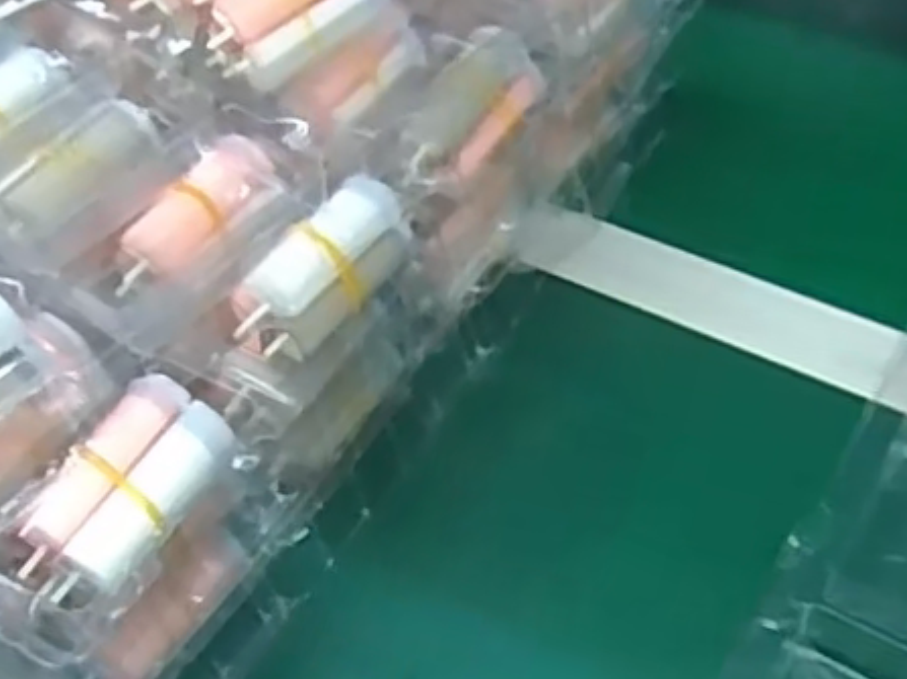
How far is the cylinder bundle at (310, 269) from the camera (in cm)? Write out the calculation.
Opposite edges: (396, 193), (242, 347)
True span ≈ 7.1 cm
Apparent span = √((396 − 242)² + (347 − 193)²) = 218 px
Focal length ≈ 1150 px
Distance from the camera = focal length × true span / apparent span = 1150 × 7.1 / 218 = 37.5 cm
